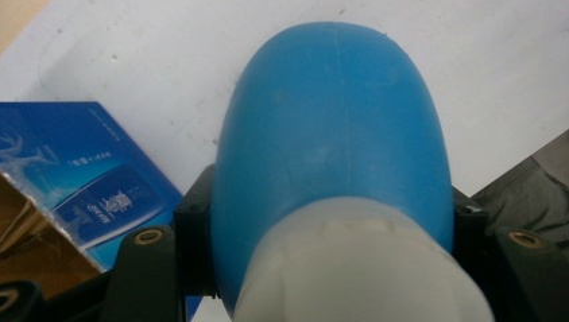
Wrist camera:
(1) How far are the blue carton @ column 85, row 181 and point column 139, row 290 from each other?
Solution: 246 mm.
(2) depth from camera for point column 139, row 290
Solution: 62 mm.
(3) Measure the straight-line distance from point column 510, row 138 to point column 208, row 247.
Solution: 399 mm.
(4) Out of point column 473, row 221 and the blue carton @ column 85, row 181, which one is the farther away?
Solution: The blue carton @ column 85, row 181.
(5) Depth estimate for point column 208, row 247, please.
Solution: 88 mm.
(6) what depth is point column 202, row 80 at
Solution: 349 mm.
